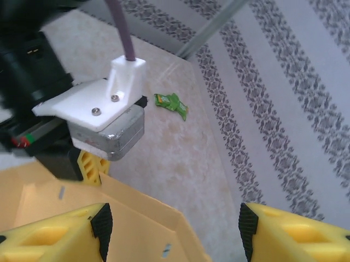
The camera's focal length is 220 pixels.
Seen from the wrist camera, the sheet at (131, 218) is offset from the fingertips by 5 centimeters left.
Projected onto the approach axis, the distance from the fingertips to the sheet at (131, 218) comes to 11 centimeters.
